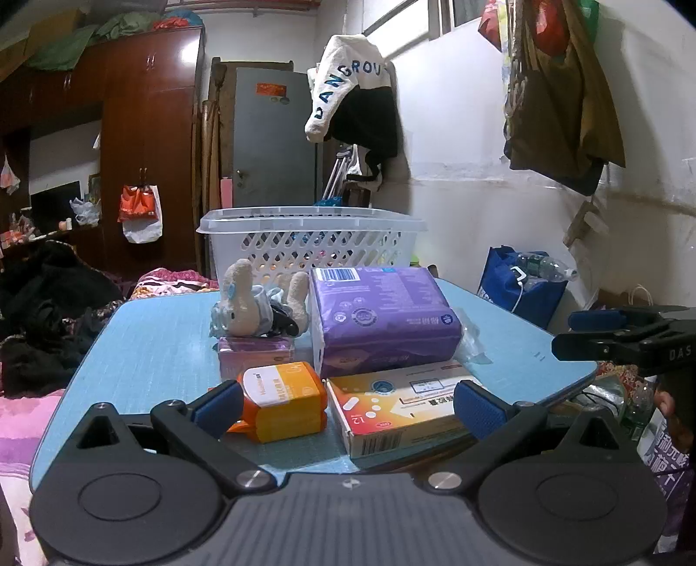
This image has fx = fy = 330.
quick check: the surface at [366, 458] or the blue table seen at [152, 344] closer to cam? Answer in a sentence.
It looks like the surface at [366, 458] is nearer.
Measure how much further back the grey door seen at [274, 139] is relative to the plush toy seen at [256, 304]. Answer in a sentence.
Depth difference is 226.6 centimetres.
camera-to-dark wardrobe seen at [143, 143] minus camera-to-wall seen at [442, 109]? Answer in a sentence.
The dark wardrobe seen at [143, 143] sits 74.8 centimetres further back.
Tell me how far into the scene the small pink-purple box seen at [254, 355] sits, measured from the camera. Answer in a sentence.
It's roughly 24.9 centimetres from the lens.
Measure the small pink-purple box seen at [254, 355] to the orange box seen at [282, 400], straight line. Tell me briefly.
Roughly 6.3 centimetres.
Judge whether the purple tissue pack seen at [383, 318] lies more than 20 centimetres away from the camera.
yep
Now determine: the surface at [110, 352] or the orange box seen at [282, 400], which is farther from the camera? Answer in a sentence.
The farther one is the surface at [110, 352].
How far from the camera would you say the white perforated basket seen at [311, 239] is? Answer in a sentence.
It's 36.1 centimetres away.
